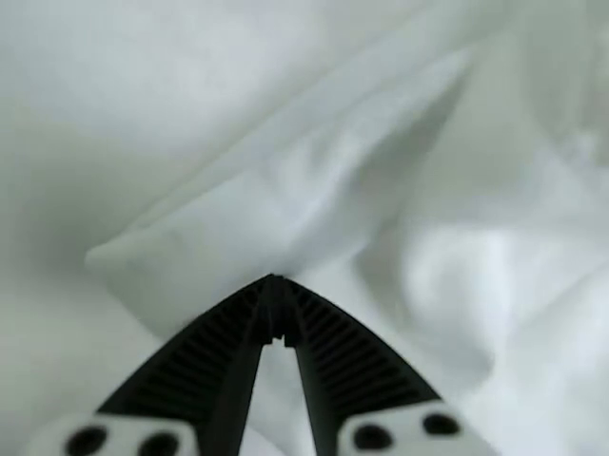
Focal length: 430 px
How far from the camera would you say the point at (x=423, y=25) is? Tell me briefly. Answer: The depth is 9.0 centimeters.
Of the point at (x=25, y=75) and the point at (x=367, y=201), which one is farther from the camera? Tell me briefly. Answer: The point at (x=367, y=201) is the more distant one.
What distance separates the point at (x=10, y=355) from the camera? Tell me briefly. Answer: Maybe 13.5 centimeters.
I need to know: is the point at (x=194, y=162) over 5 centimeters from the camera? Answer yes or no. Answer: Yes
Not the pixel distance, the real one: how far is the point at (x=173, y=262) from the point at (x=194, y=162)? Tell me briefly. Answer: Roughly 3.1 centimeters.
